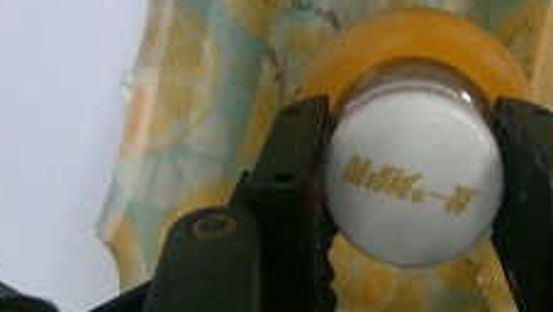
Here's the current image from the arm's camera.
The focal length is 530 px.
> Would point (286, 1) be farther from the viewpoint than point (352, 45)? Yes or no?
yes
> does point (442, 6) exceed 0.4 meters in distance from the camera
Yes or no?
no
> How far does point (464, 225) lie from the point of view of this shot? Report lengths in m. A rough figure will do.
0.09 meters
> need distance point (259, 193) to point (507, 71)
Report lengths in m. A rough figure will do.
0.07 meters
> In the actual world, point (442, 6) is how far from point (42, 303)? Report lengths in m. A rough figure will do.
0.20 meters
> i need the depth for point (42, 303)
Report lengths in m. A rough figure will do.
0.07 meters
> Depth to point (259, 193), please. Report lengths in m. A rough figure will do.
0.08 meters
